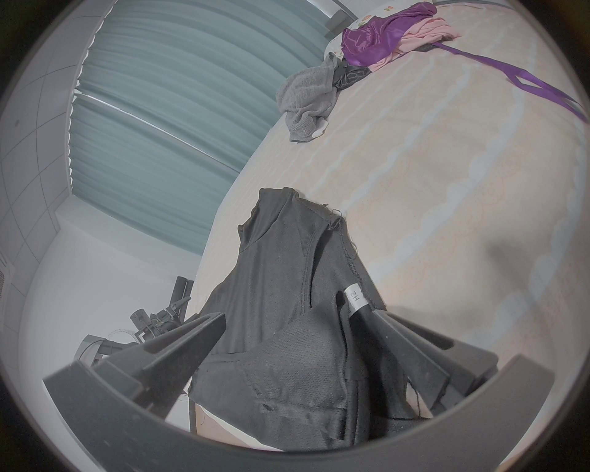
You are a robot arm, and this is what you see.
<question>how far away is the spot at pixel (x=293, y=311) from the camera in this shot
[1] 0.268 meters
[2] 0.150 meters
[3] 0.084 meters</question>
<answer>[2] 0.150 meters</answer>
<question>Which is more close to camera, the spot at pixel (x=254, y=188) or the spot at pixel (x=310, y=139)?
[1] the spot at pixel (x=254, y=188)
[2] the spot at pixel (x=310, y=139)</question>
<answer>[2] the spot at pixel (x=310, y=139)</answer>
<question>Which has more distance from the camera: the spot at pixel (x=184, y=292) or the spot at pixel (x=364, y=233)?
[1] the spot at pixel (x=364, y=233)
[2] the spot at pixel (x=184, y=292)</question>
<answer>[2] the spot at pixel (x=184, y=292)</answer>
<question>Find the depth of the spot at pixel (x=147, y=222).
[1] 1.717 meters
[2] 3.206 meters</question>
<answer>[1] 1.717 meters</answer>
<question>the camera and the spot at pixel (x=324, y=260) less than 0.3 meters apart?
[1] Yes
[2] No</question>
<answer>[1] Yes</answer>
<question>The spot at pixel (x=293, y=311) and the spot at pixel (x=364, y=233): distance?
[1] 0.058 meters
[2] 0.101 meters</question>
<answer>[2] 0.101 meters</answer>
